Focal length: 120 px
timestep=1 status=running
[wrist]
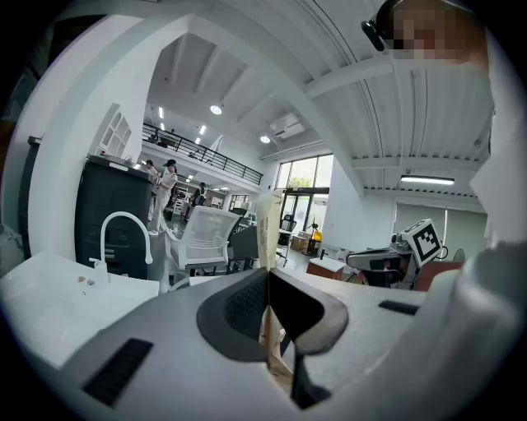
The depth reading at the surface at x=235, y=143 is 6.08 m.
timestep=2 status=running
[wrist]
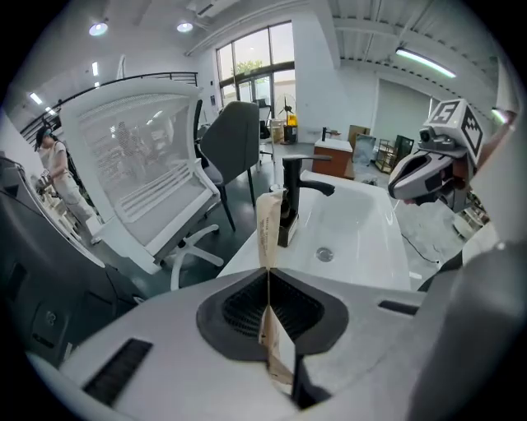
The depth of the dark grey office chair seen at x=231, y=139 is 0.55 m.
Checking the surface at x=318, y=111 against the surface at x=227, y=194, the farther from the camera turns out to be the surface at x=318, y=111.
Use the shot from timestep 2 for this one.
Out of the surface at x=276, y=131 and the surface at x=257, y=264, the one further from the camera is the surface at x=276, y=131.
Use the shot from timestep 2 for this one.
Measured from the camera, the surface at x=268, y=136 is 1.87 m away.
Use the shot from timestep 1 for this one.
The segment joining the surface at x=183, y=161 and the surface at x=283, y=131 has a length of 4.54 m.
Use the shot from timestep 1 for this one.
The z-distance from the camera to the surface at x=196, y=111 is 4.29 m.
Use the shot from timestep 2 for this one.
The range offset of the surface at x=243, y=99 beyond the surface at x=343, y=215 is 3.34 m.
